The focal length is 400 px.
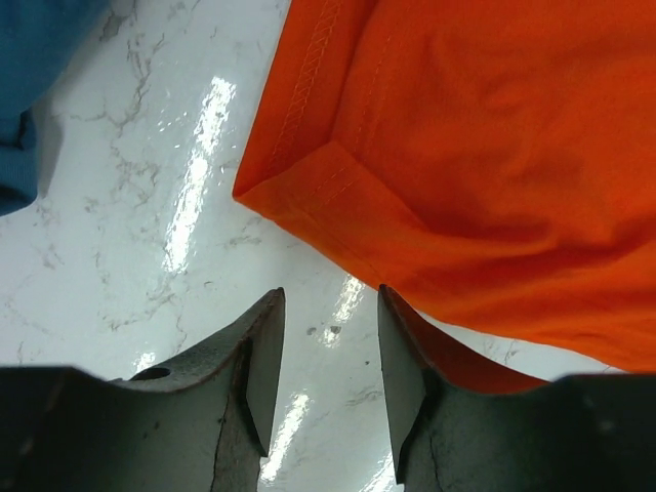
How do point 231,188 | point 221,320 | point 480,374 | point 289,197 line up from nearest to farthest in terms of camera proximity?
point 480,374 < point 289,197 < point 231,188 < point 221,320

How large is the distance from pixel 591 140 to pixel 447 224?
0.235ft

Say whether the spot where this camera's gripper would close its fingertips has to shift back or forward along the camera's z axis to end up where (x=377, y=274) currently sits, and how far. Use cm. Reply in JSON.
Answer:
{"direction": "forward", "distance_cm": 3.2}

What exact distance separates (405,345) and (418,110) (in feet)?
0.343

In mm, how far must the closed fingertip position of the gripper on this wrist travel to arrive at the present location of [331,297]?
45

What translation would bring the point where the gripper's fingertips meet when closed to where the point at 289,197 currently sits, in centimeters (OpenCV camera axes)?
(-1.5, -3.7, 0.0)

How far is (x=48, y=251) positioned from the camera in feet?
0.565

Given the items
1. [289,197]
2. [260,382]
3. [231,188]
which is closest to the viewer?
[260,382]

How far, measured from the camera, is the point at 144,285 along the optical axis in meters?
0.182

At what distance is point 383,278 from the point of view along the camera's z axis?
0.183 m

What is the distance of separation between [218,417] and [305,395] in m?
0.158

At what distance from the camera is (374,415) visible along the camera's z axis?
0.225 metres

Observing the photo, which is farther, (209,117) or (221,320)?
(221,320)

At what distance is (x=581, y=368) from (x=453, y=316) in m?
0.096

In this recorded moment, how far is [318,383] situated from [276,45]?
0.530 feet

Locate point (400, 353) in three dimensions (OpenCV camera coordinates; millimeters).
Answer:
(16, 26, 99)

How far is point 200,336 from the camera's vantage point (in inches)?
7.69

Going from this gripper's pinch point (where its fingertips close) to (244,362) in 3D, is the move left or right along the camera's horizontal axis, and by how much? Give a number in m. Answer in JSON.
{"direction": "left", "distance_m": 0.017}

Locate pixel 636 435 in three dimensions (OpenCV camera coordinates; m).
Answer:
(0.023, 0.015, 0.031)

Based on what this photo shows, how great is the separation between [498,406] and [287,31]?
0.148 meters

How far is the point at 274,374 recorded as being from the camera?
0.122m

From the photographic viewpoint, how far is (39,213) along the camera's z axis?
0.166 metres

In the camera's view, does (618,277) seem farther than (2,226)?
Yes

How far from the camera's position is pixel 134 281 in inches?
7.14

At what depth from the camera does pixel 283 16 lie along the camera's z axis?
0.148m

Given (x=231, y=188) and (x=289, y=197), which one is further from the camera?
(x=231, y=188)

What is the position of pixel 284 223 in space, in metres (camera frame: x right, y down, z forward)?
(-0.020, -0.010, 0.163)
